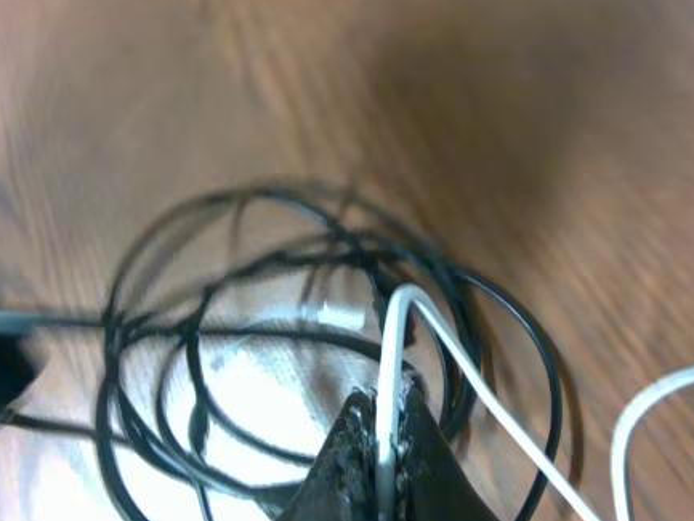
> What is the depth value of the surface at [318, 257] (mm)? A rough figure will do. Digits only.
281
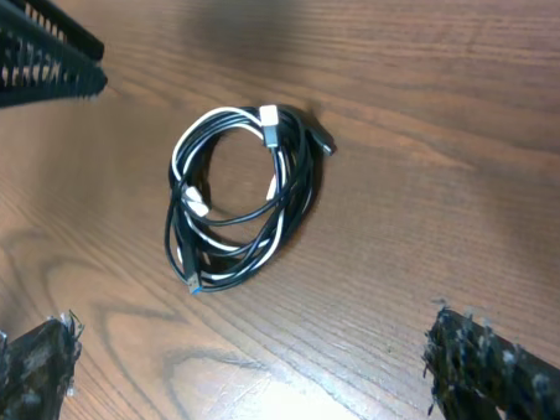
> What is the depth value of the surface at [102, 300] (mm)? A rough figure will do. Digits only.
379
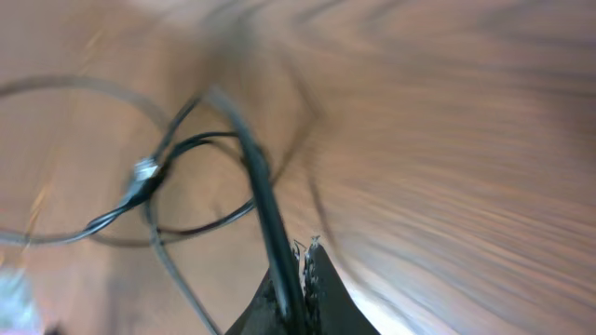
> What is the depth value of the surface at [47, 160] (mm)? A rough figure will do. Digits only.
802
